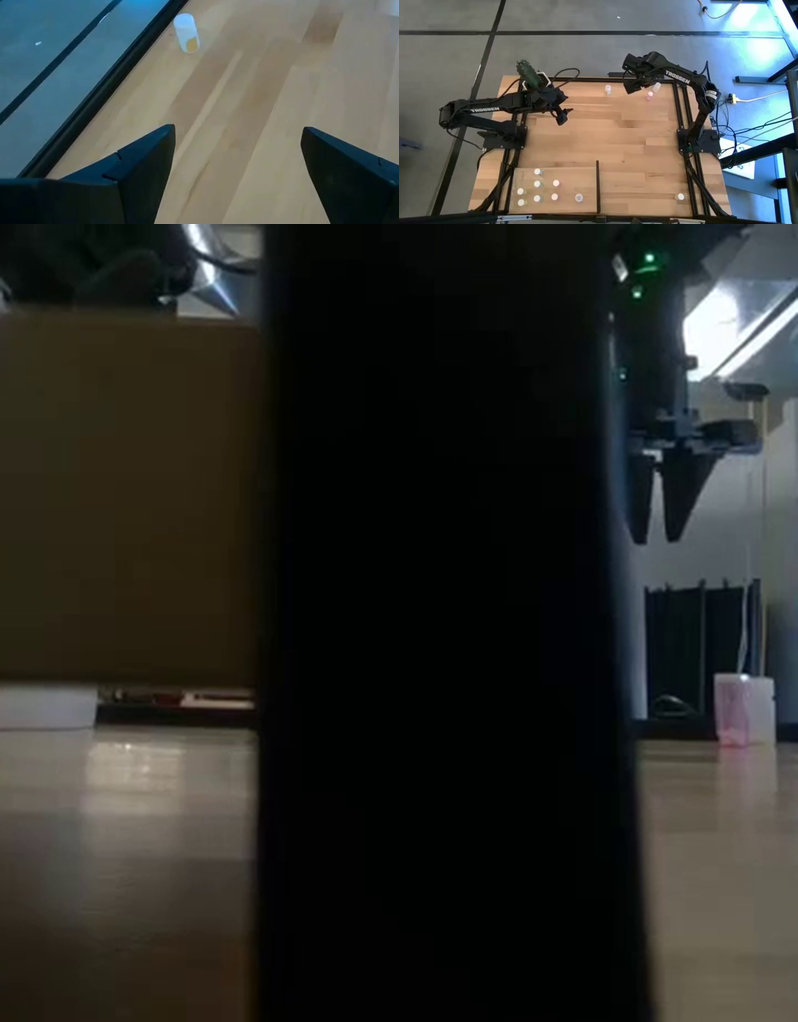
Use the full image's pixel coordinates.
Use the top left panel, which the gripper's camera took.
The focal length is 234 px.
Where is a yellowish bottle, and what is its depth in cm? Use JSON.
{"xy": [186, 33], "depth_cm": 37.0}
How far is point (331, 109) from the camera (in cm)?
33.1
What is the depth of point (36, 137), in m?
1.35
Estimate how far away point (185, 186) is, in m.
0.30
